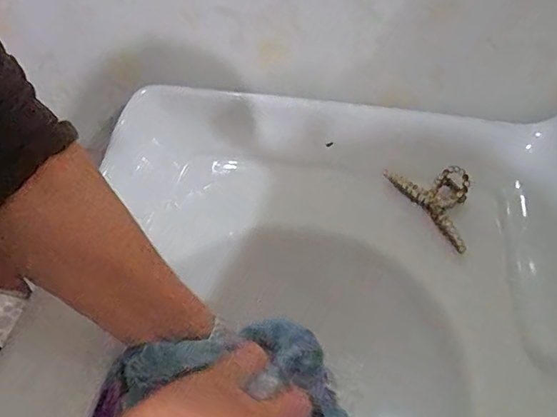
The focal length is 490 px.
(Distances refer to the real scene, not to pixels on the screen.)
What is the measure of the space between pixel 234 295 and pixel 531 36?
1.428ft

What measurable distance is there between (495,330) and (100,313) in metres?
0.318

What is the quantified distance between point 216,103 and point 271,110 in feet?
0.195

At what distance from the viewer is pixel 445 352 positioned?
1.441 feet

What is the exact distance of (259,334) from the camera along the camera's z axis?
36.2 centimetres

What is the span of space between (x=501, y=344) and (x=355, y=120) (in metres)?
0.260

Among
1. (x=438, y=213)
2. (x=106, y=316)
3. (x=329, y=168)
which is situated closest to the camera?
(x=106, y=316)

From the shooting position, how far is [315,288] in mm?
502

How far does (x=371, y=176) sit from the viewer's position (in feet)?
1.693

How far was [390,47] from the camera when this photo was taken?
499mm

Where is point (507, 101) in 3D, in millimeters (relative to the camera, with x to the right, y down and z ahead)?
(246, -115, 530)

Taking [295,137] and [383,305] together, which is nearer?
[383,305]

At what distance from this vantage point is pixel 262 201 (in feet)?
1.724

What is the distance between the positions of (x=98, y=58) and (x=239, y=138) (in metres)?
0.187

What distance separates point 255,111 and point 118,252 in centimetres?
23.6

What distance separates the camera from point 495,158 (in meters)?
0.502

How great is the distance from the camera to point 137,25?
524mm

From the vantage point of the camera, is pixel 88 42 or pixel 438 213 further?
pixel 88 42

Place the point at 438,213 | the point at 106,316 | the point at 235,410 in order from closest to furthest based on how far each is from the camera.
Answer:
1. the point at 235,410
2. the point at 106,316
3. the point at 438,213

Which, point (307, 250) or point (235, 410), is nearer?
point (235, 410)

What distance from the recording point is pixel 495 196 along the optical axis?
19.07 inches

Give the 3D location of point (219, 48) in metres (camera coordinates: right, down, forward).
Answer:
(-0.062, -0.168, 0.519)

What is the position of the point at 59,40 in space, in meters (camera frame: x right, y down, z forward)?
(-0.238, -0.183, 0.537)
